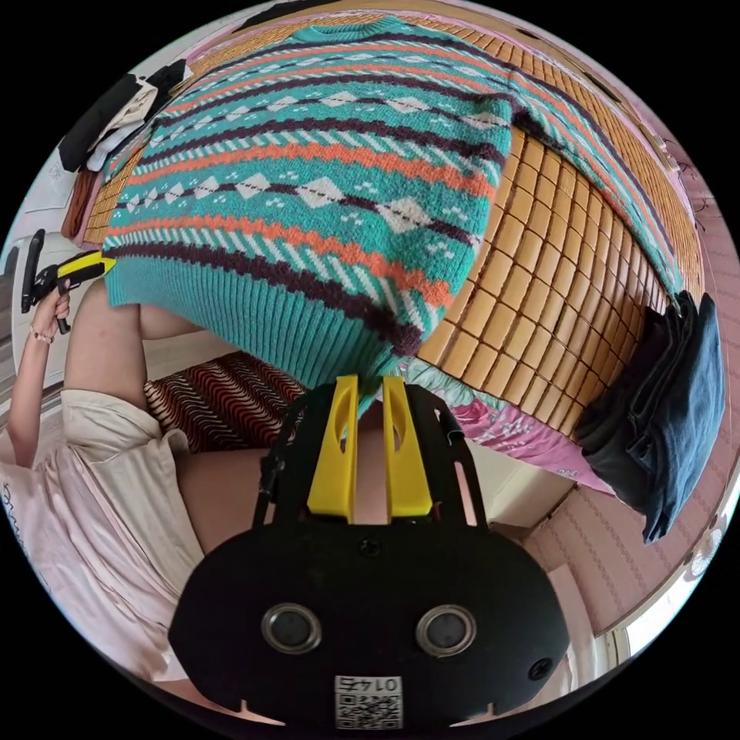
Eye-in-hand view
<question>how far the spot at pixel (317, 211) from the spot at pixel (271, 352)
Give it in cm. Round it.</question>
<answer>It's about 12 cm.</answer>
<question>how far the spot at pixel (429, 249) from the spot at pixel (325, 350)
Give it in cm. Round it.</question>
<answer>It's about 10 cm.</answer>
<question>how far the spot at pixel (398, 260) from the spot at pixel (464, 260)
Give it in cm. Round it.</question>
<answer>It's about 4 cm.</answer>
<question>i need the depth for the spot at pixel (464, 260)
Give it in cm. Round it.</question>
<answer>Around 12 cm.</answer>
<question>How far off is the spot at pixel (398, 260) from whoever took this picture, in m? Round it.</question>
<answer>The depth is 0.13 m.</answer>
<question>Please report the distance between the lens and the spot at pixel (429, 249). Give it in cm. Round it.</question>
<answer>Close to 12 cm.</answer>
